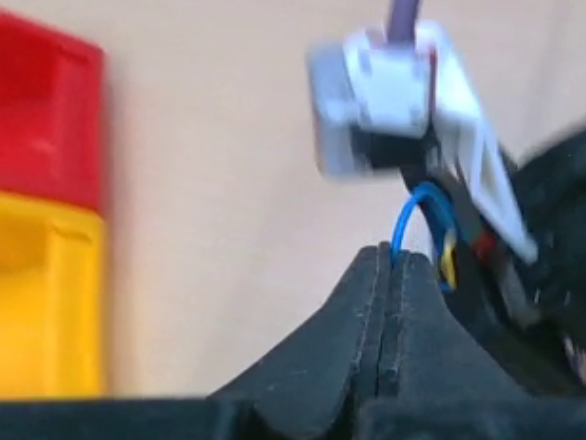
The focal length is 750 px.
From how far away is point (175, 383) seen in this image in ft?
1.387

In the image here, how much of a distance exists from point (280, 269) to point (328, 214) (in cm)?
4.3

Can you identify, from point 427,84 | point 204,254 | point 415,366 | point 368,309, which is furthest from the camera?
point 204,254

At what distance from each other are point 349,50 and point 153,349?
27.2 cm

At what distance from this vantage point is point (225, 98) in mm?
496

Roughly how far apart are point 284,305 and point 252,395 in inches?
13.77

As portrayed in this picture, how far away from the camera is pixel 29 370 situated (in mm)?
441

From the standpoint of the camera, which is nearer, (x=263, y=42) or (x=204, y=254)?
(x=204, y=254)

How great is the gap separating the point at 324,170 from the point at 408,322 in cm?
10.7

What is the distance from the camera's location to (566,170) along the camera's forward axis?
23.0 cm

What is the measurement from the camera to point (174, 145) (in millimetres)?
489

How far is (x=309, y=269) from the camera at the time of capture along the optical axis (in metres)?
0.434

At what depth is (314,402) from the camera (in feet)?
0.252

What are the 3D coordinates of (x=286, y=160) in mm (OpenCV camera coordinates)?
(-3, -37, 467)

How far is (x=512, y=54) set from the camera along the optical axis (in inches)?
18.30

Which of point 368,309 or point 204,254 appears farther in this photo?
point 204,254

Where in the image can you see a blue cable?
(423, 195)

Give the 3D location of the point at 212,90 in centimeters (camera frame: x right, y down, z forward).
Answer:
(-5.2, -8.5, 50.1)
